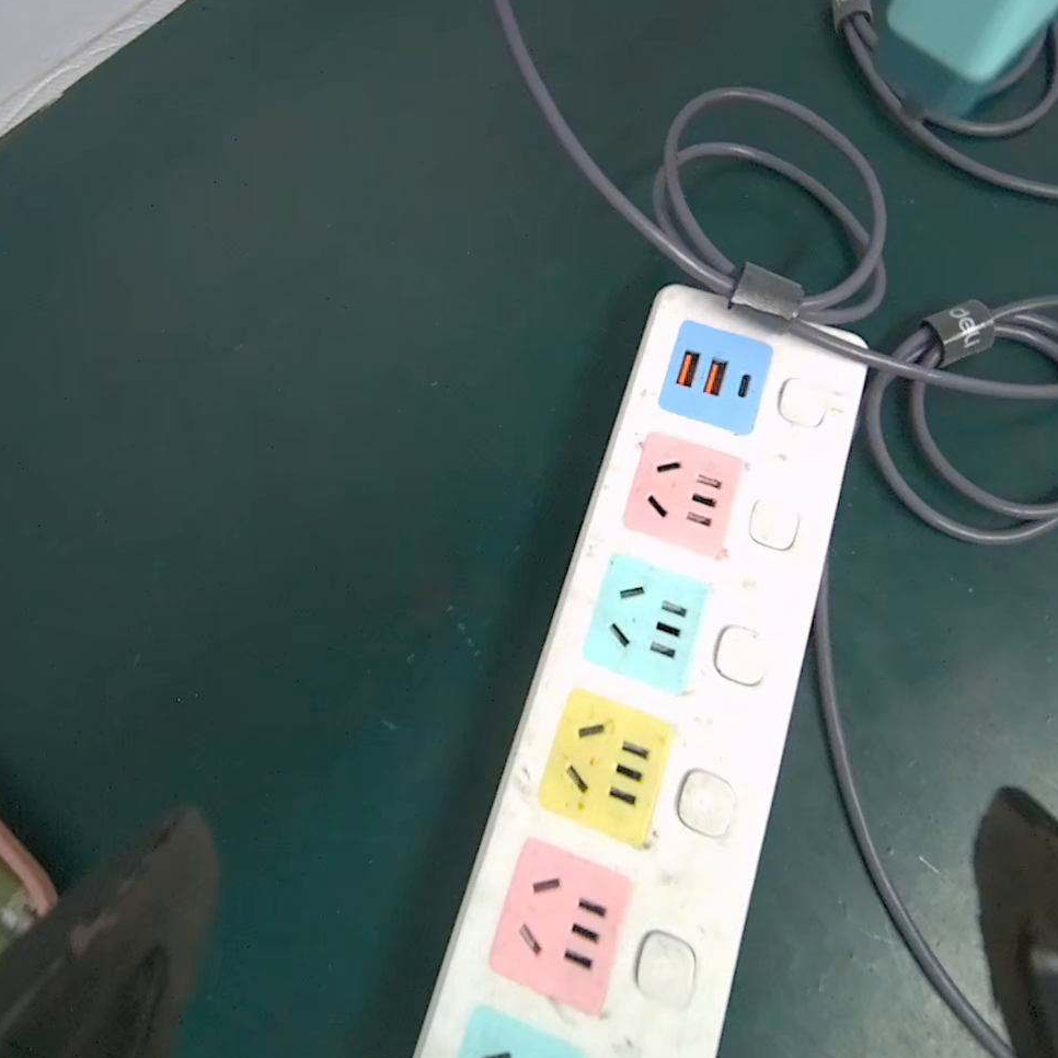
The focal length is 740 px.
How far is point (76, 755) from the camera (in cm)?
26.2
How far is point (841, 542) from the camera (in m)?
0.268
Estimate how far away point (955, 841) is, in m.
0.236
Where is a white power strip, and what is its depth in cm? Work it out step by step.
Position in the image: (576, 1018)
Endpoints: (530, 696), (776, 774)
Size in the image = sqrt((776 - 530)^2 + (774 - 696)^2) = 258 px
Actual size: about 7.7 cm
Depth = focal length * actual size / size in the image = 740 * 7.7 / 258 = 22.1 cm
